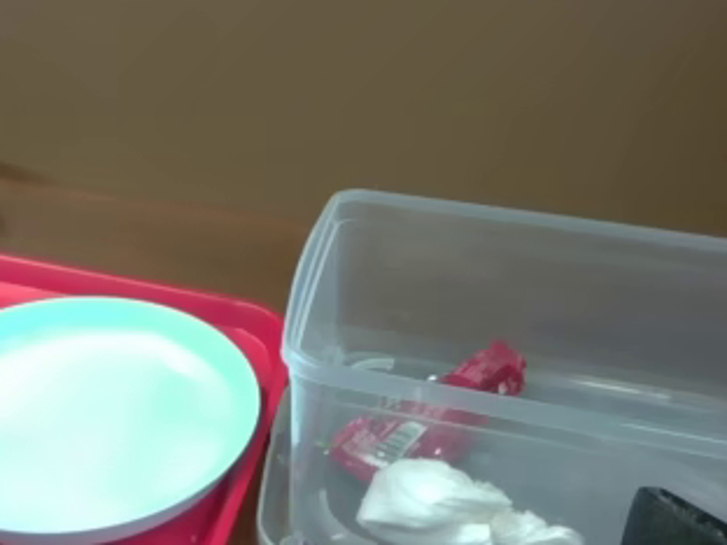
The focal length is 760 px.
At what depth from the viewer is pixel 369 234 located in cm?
42.6

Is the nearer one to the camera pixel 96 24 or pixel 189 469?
pixel 189 469

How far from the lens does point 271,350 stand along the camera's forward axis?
1.468 feet

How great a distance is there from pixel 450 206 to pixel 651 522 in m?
0.34

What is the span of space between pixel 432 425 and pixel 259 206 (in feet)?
1.30

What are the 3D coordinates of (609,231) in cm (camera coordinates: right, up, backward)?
(12.9, 2.2, -42.5)

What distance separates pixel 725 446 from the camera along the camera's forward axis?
0.27m

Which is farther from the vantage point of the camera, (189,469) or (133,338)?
(133,338)

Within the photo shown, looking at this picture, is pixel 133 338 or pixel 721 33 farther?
pixel 721 33

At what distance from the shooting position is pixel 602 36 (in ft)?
1.81

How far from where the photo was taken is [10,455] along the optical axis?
13.49 inches

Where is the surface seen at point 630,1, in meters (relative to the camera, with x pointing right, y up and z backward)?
(0.181, 0.187, -0.539)

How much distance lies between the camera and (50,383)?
39.4 cm

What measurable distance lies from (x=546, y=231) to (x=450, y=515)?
0.18 m

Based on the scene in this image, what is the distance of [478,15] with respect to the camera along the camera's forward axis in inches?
21.79

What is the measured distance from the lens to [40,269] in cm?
47.9

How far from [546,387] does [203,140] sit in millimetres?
339

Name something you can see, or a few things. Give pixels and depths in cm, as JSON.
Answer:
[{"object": "white crumpled tissue", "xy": [467, 511], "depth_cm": 30.6}, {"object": "wrapper", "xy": [427, 408], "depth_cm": 27.3}]
